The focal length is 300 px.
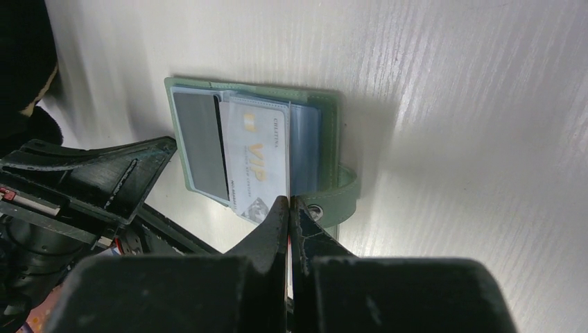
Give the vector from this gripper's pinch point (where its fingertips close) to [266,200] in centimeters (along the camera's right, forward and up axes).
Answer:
(-1.6, 5.0, -0.5)

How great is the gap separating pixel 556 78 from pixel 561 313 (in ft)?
0.335

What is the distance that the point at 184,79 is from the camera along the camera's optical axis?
0.758ft

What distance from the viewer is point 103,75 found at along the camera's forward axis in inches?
12.57

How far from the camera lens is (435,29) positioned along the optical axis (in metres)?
0.122

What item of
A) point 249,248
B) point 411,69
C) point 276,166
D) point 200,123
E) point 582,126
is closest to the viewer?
point 249,248

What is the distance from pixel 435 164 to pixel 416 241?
0.151 feet

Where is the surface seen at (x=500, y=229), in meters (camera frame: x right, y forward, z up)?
(0.094, 0.134, -0.028)

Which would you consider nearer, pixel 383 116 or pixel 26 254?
pixel 383 116

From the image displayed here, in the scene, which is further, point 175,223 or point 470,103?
point 175,223

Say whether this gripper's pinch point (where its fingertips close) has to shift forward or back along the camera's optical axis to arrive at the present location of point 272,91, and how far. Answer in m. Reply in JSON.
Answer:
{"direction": "forward", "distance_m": 0.033}

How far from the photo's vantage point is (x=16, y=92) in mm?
337

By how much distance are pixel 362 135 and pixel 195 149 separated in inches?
5.57

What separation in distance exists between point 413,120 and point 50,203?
10.27 inches

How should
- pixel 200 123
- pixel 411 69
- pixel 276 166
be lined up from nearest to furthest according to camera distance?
pixel 411 69, pixel 276 166, pixel 200 123

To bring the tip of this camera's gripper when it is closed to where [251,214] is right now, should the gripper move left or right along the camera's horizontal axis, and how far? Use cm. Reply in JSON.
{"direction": "left", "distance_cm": 2.8}

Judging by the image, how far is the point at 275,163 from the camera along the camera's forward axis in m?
0.182

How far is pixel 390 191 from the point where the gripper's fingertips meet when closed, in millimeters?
56

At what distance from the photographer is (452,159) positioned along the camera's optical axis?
0.136 m

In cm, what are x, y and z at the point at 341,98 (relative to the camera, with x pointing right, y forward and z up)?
(2.6, 15.9, 3.7)

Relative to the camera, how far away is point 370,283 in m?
0.032

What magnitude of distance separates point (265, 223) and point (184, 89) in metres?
0.161

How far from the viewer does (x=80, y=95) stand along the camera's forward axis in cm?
37.7

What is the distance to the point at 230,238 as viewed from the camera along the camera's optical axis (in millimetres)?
279

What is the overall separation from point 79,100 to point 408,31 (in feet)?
1.362

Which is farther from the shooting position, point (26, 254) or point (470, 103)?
point (26, 254)

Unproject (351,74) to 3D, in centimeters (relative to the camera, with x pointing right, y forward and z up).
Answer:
(3.0, 15.1, 4.7)
